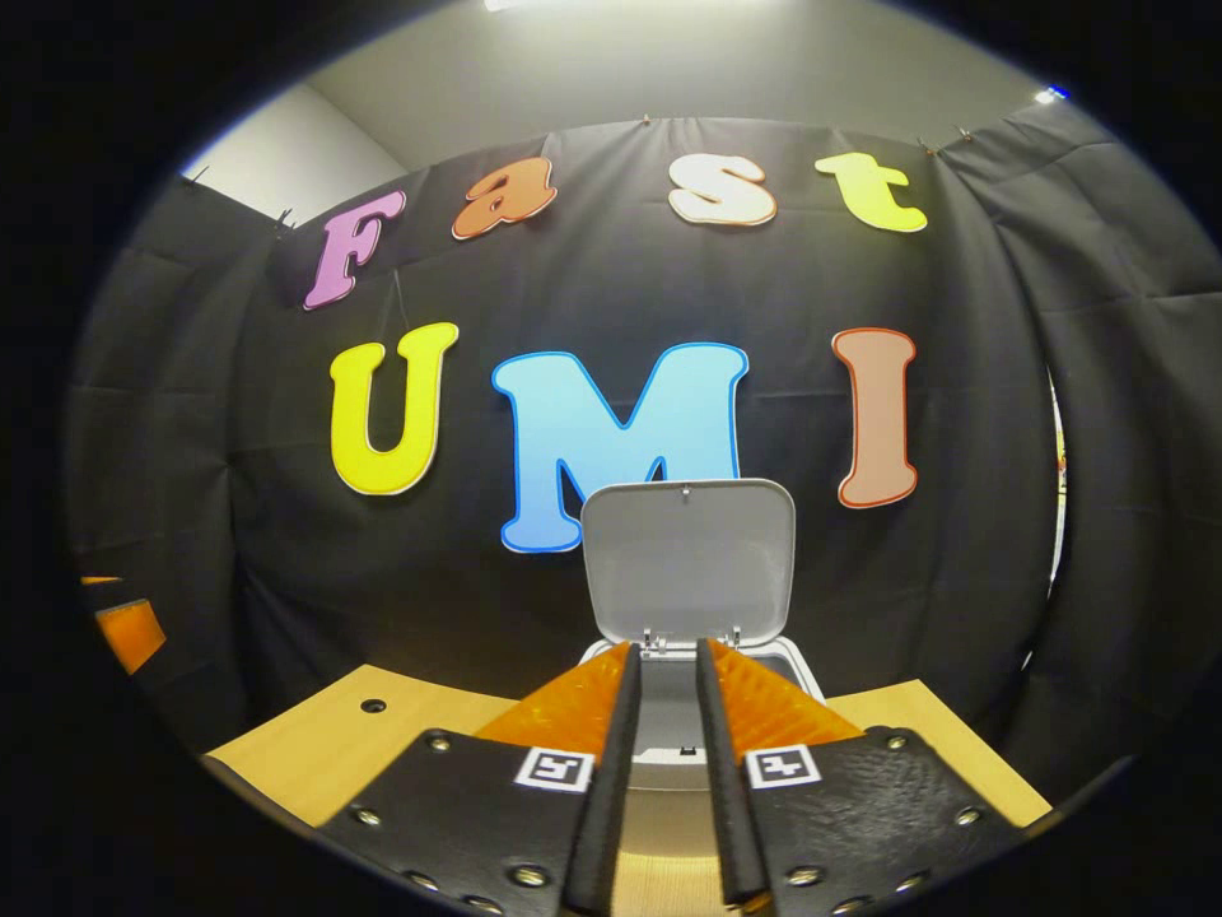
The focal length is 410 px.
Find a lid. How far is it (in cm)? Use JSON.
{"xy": [689, 539], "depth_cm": 34.4}
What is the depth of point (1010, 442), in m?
0.478
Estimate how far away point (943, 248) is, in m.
0.495
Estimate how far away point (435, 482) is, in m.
0.524
